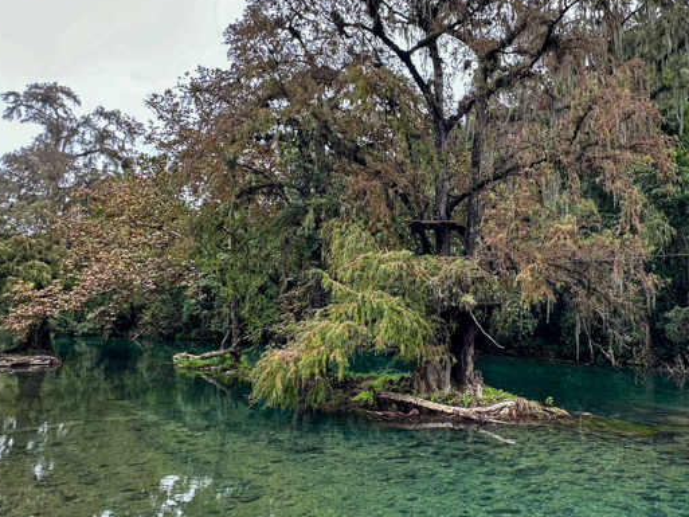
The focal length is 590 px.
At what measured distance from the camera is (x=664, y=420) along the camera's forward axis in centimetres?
1141

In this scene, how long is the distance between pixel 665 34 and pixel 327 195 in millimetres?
11638

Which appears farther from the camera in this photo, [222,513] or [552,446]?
[552,446]

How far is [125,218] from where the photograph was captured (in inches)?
730

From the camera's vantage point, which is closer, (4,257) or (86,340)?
(4,257)

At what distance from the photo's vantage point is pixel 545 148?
12.0 meters

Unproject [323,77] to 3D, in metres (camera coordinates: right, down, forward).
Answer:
(-0.43, -4.20, 13.39)

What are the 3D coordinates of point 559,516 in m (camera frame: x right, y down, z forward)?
(2.34, 2.74, 6.29)

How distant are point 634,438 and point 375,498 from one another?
212 inches

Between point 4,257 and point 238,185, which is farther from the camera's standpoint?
point 4,257

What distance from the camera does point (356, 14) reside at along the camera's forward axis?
1366cm

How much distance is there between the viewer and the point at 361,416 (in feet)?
41.3

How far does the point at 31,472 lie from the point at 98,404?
610 centimetres

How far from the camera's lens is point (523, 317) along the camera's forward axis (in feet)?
70.6

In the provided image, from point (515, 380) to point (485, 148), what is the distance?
8461 mm

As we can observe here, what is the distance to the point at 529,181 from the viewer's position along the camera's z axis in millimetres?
12283

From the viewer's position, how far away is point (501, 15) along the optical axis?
1193 centimetres

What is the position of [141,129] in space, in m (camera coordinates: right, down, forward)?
(-10.32, -6.99, 32.80)

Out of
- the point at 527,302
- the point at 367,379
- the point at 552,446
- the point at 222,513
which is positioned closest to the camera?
the point at 222,513

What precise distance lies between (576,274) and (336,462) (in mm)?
6658

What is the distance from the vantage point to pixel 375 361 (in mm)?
24242

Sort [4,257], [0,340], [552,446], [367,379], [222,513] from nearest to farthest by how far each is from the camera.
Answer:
[222,513] < [552,446] < [367,379] < [4,257] < [0,340]

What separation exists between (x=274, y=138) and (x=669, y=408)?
11260mm
